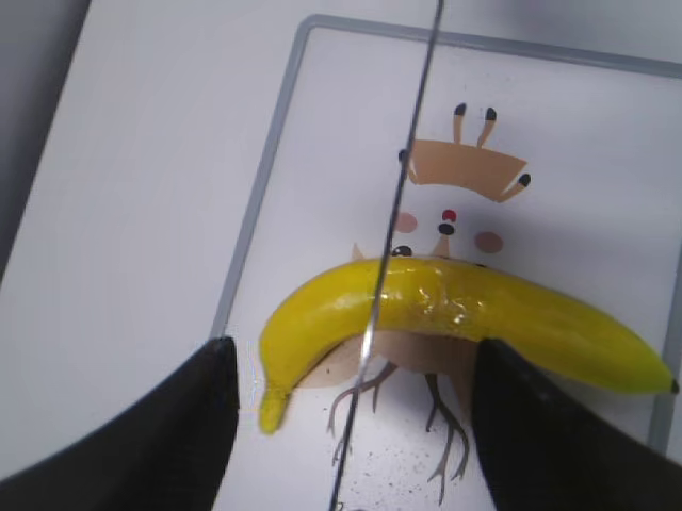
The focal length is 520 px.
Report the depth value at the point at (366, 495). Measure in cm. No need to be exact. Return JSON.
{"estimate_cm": 26}
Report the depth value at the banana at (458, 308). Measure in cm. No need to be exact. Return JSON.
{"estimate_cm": 24}
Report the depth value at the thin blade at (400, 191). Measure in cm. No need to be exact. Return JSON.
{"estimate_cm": 28}
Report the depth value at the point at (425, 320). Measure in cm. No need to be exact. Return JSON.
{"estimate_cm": 24}
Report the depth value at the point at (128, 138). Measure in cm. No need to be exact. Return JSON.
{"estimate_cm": 33}
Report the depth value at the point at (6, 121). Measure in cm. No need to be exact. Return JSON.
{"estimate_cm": 34}
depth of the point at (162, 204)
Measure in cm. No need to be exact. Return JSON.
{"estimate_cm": 32}
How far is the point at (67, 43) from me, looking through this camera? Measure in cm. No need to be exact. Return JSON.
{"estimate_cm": 37}
